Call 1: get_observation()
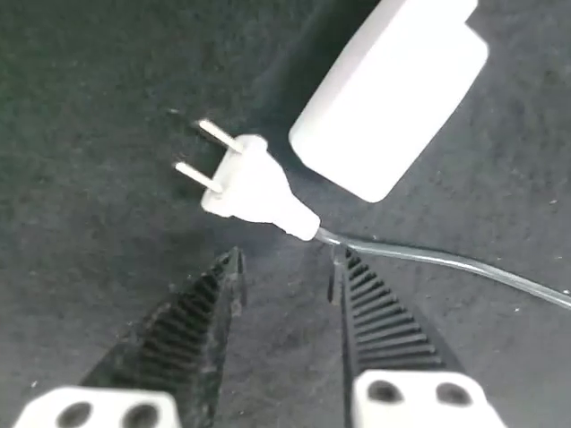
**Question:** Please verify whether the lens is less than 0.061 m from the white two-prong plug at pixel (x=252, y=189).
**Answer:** No.

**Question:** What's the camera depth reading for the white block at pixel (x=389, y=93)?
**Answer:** 0.106 m.

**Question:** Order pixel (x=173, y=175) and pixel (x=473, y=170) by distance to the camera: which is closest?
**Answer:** Pixel (x=173, y=175).

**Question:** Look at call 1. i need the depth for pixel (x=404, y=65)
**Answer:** 0.103 m.

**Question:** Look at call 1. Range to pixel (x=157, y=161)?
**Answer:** 0.117 m.

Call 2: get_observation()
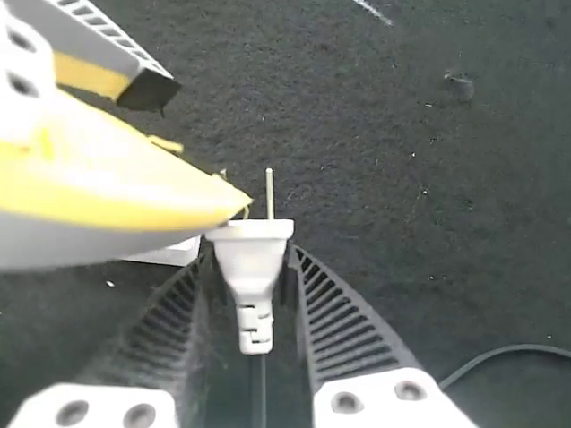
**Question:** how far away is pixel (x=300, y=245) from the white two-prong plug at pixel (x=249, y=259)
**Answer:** 0.068 m.

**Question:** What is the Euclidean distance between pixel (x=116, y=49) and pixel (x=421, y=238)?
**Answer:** 0.153 m.

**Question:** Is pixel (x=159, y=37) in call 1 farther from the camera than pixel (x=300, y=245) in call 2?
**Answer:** No.

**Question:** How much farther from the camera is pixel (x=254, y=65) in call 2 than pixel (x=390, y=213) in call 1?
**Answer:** 0.086 m.

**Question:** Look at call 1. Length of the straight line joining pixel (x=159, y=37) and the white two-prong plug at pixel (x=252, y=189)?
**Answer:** 0.045 m.

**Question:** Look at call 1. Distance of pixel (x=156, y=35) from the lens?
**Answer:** 0.101 m.

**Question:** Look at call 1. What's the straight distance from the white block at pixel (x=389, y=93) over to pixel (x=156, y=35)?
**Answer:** 0.061 m.

